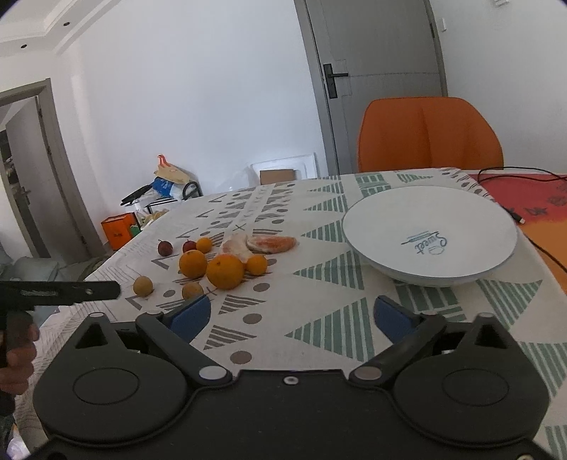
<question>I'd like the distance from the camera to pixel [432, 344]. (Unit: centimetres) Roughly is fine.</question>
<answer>7 cm</answer>
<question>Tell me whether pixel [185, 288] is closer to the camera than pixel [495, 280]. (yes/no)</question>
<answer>no</answer>
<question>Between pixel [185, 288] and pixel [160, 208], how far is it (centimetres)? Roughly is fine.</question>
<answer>192 cm</answer>
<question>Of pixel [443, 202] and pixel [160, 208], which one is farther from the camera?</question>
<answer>pixel [160, 208]</answer>
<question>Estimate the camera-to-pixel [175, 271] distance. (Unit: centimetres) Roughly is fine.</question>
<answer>35 cm</answer>
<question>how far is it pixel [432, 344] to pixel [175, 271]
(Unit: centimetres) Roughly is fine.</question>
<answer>34 cm</answer>
